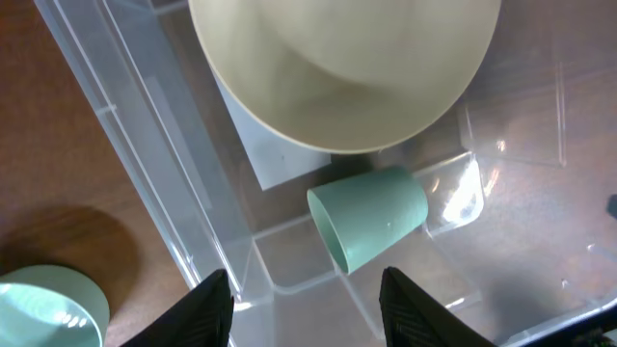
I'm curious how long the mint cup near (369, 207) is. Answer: It comes to about 10.2 centimeters.
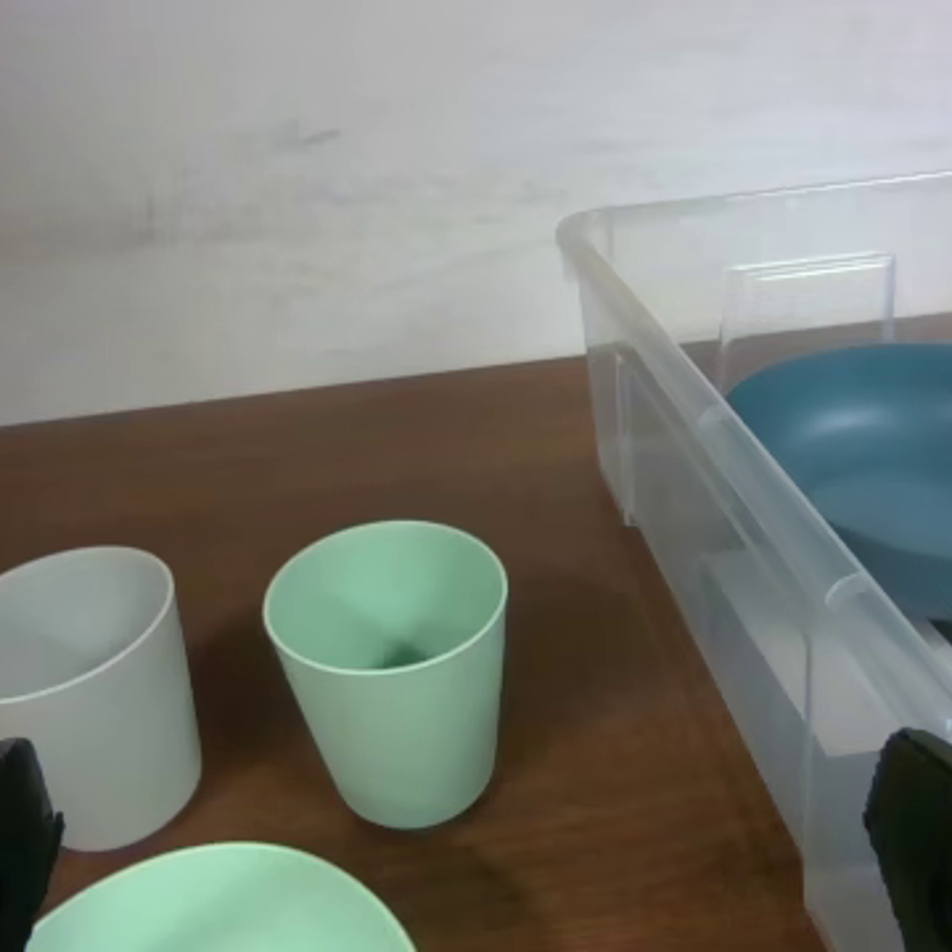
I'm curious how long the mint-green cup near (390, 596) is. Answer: It comes to about 10.1 centimeters.
